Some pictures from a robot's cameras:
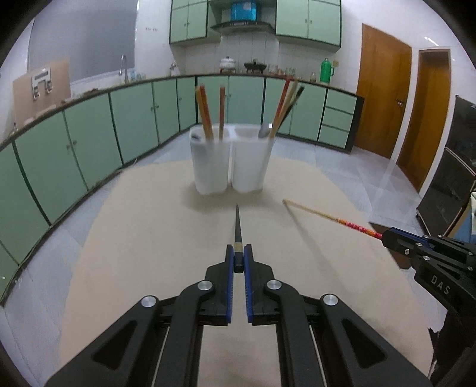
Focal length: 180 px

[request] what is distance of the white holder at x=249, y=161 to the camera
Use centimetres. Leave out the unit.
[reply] 32.4
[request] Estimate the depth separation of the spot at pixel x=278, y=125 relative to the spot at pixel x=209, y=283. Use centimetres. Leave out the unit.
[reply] 20.8
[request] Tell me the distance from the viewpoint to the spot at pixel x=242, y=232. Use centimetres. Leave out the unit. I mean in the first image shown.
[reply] 29.4
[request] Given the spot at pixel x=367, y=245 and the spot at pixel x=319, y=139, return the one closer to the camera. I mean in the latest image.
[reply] spot at pixel x=367, y=245
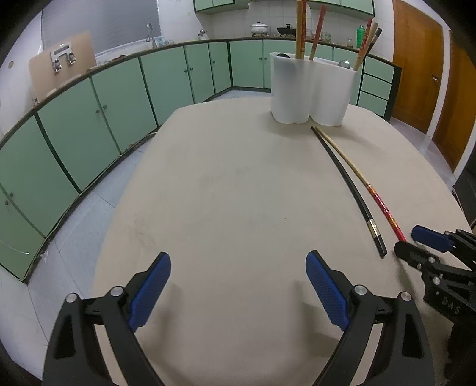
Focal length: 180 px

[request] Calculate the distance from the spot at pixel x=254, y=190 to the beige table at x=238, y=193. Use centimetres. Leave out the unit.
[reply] 1.7
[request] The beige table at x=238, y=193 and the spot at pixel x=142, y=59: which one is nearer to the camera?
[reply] beige table at x=238, y=193
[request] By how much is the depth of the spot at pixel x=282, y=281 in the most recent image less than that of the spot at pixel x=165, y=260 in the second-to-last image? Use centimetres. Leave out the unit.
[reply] 11.7
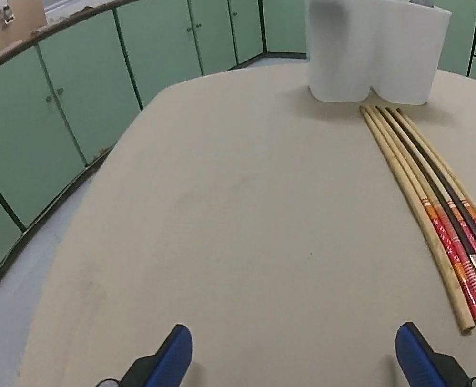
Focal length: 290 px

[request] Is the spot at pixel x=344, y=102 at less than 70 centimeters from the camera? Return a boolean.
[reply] True
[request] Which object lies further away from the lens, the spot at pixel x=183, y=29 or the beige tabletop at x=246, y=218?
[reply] spot at pixel x=183, y=29
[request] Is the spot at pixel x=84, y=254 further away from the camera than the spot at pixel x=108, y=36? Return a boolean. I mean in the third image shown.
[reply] False
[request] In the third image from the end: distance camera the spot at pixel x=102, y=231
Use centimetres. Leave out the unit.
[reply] 27.0
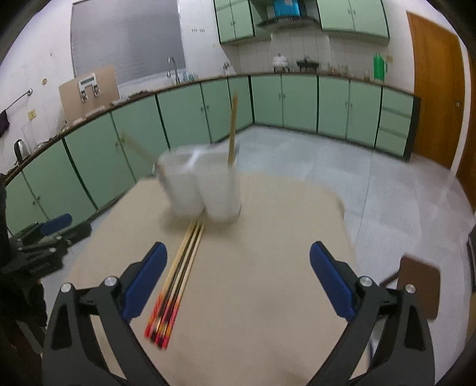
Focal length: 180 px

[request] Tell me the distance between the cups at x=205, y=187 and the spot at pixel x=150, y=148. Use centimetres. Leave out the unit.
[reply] 140.1
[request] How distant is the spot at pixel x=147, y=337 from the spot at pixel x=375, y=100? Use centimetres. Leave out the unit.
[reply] 218.3
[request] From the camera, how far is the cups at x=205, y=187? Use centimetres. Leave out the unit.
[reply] 30.3
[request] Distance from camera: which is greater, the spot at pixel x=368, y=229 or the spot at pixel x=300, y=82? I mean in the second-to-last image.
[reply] spot at pixel x=300, y=82
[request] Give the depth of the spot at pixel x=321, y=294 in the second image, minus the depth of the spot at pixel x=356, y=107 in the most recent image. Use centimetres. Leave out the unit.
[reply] -137.4
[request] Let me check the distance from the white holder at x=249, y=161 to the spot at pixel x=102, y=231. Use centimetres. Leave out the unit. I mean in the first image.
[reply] 30.9
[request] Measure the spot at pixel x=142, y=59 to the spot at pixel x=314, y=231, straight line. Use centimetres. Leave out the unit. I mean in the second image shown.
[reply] 158.2
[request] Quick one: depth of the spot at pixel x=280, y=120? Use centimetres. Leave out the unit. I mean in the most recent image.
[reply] 218.0
